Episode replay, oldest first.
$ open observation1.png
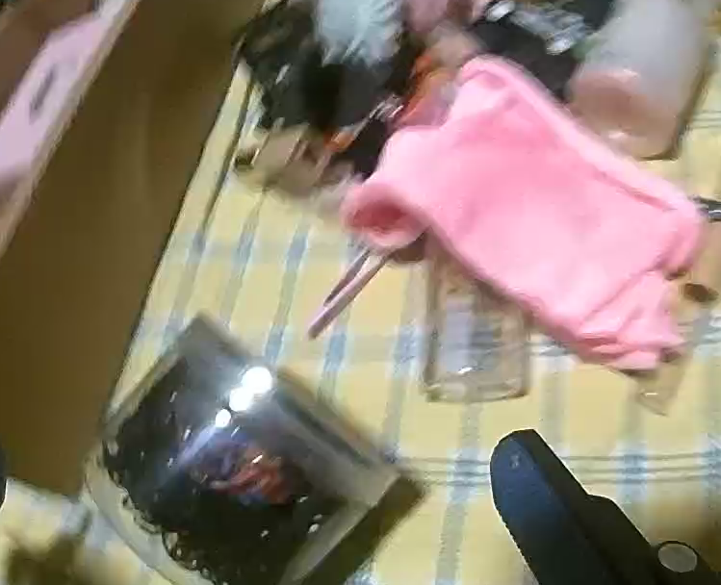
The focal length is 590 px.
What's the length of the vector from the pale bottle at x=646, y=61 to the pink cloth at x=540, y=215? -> About 7.7 cm
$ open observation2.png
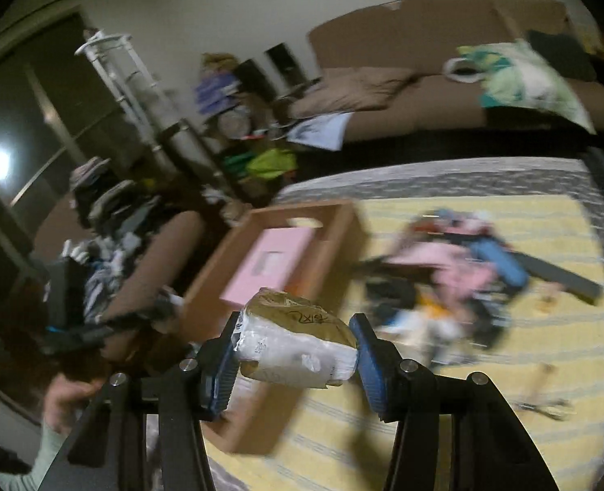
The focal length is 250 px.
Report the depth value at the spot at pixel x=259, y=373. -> About 10.0 cm
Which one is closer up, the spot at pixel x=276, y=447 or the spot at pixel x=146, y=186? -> The spot at pixel x=276, y=447
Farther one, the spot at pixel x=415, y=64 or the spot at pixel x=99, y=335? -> The spot at pixel x=415, y=64
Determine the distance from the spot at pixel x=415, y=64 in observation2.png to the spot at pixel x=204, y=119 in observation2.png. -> About 152.8 cm
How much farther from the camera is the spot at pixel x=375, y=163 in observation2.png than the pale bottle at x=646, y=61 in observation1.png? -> 84.1 cm
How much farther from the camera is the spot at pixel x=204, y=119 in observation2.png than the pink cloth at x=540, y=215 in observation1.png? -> 146.1 cm
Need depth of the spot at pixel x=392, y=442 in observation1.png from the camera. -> About 21.2 cm
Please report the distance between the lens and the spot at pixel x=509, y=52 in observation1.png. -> About 25.0 cm
